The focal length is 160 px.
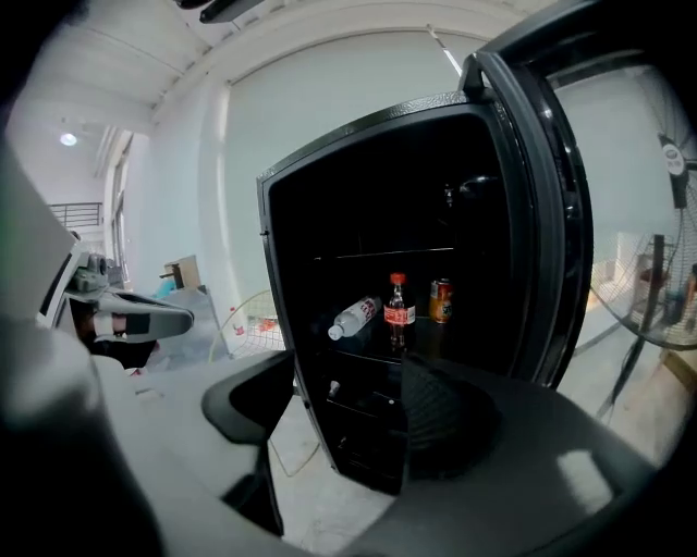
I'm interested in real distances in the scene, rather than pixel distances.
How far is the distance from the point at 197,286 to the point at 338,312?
0.961 metres

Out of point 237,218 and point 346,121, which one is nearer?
point 346,121

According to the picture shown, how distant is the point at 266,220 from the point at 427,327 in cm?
44.5

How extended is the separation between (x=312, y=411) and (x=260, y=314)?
0.958m

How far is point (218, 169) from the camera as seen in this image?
911mm

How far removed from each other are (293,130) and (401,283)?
111.2 centimetres

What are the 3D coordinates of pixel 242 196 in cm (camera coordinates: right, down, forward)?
(-70.1, -52.8, 95.6)

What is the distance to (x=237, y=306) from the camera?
1069 millimetres

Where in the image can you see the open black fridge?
(326, 217)

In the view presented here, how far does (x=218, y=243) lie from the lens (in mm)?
955

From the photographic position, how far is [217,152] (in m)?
0.875

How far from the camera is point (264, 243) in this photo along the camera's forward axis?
275 millimetres

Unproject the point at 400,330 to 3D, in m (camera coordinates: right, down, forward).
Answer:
(0.104, 0.107, 0.286)

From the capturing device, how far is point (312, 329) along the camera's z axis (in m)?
0.339

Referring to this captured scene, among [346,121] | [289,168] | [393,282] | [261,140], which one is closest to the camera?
[289,168]

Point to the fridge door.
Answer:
(538, 196)

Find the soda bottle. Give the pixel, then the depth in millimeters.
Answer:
(399,310), 278 millimeters

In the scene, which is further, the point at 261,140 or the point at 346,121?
the point at 261,140

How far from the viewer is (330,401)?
358 millimetres

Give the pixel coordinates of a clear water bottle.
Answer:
[355,319]

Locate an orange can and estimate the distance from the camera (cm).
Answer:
(441, 301), 36.9 cm

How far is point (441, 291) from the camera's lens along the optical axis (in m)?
0.366
